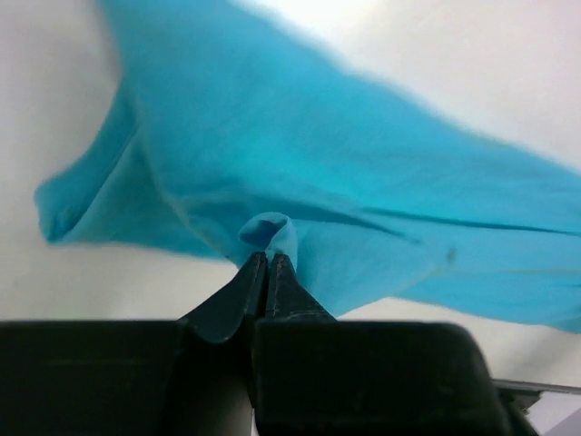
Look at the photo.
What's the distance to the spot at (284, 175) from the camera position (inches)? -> 9 in.
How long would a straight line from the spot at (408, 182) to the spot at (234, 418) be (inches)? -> 9 in.
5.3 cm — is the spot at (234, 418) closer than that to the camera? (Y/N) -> N.
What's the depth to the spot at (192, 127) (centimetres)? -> 21 cm.
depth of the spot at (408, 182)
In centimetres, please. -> 27 cm.
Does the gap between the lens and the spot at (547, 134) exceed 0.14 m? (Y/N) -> Y.
